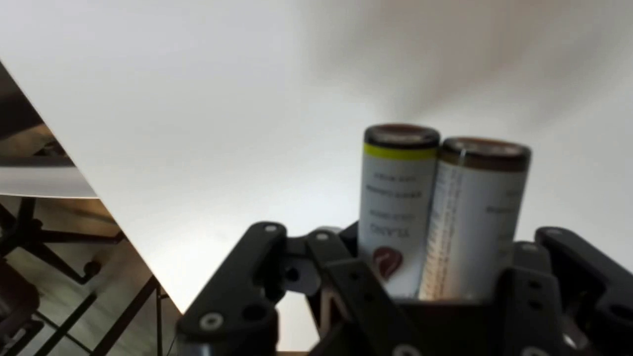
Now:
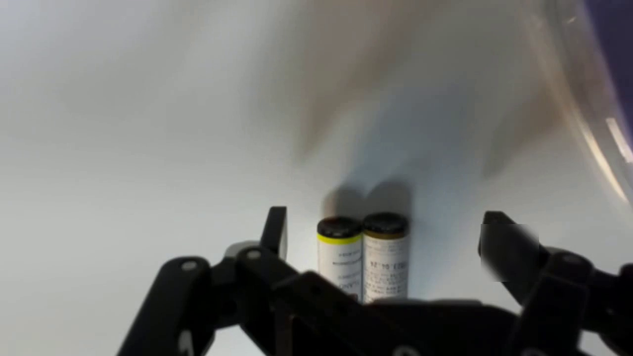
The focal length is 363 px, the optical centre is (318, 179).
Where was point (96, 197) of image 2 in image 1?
out of view
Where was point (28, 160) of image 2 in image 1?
out of view
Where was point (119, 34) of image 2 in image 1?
out of view
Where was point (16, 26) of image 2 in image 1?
out of view
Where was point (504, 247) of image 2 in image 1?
on the gripper
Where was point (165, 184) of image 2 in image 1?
out of view
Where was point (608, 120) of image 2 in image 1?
out of view
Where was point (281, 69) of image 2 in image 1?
out of view
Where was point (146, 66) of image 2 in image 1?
out of view
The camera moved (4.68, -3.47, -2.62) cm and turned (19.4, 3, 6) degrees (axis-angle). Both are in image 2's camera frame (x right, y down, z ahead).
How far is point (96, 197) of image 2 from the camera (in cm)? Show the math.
Same point in image 1: out of view, so can't triangulate
Estimated depth ≈ 21.8 cm
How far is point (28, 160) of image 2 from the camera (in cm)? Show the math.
Same point in image 1: out of view, so can't triangulate
Estimated depth ≈ 21.8 cm
